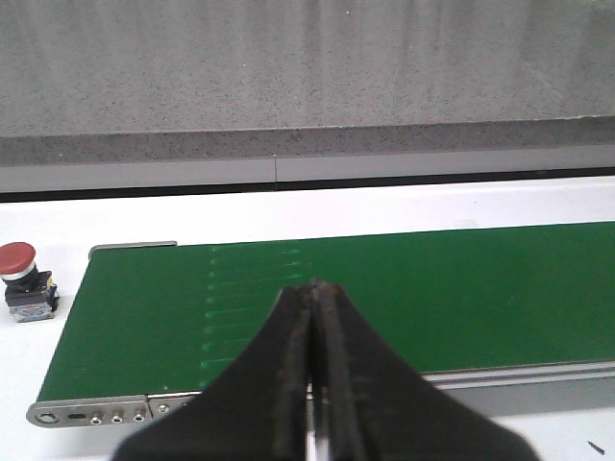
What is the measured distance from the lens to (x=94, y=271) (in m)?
0.417

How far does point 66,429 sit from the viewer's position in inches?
14.98

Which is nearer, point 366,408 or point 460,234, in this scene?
point 366,408

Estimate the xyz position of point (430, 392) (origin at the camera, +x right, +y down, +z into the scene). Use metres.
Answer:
(0.017, 0.025, 0.067)

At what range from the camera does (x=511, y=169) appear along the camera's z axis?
2.093 ft

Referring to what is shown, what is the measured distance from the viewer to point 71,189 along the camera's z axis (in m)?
0.604

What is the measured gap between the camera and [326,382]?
8.5 cm

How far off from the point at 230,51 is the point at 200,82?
0.114 meters

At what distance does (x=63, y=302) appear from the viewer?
1.564ft

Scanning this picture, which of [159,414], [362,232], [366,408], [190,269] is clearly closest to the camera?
[366,408]

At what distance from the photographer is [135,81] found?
2.143 feet

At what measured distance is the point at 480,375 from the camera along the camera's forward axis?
1.146ft

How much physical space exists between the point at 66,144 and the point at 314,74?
1.105 ft

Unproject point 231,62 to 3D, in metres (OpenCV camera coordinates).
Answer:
(-0.115, -0.220, 0.706)

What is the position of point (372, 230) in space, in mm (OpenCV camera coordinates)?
(77, 23, 567)

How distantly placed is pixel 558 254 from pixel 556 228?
4.1 cm

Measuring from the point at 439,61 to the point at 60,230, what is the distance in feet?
1.866

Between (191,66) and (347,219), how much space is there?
33.1 centimetres

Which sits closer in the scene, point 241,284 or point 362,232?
point 241,284

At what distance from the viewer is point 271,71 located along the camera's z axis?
68.7cm

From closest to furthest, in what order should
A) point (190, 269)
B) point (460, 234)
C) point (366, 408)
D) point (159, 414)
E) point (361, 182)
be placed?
point (366, 408), point (159, 414), point (190, 269), point (460, 234), point (361, 182)

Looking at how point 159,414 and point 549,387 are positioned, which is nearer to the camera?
point 159,414

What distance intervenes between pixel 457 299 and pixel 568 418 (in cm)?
13.0
